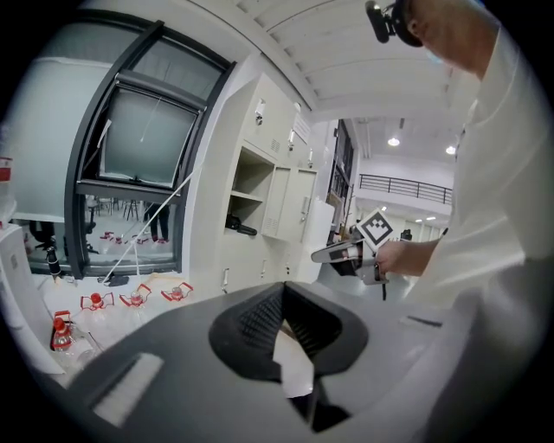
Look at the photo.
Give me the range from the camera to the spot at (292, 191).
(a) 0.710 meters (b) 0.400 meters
(a) 0.710 meters
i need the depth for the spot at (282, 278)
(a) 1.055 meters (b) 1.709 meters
(a) 1.055 meters
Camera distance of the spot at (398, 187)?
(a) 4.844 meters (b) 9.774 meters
(a) 4.844 meters
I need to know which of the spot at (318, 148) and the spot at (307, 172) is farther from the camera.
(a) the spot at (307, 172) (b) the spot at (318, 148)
(b) the spot at (318, 148)
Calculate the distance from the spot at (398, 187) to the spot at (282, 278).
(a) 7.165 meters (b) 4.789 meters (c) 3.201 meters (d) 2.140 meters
(a) 7.165 meters
